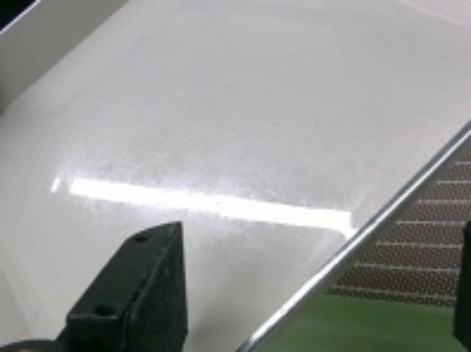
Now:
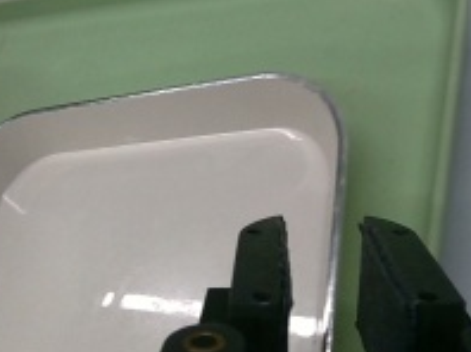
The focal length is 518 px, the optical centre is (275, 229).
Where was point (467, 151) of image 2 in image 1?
out of view
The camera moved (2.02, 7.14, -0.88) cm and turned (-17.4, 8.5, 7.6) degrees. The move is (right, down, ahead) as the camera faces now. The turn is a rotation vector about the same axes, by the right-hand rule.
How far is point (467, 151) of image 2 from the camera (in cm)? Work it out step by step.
Same point in image 1: out of view, so can't triangulate
Depth by eye: about 14.6 cm
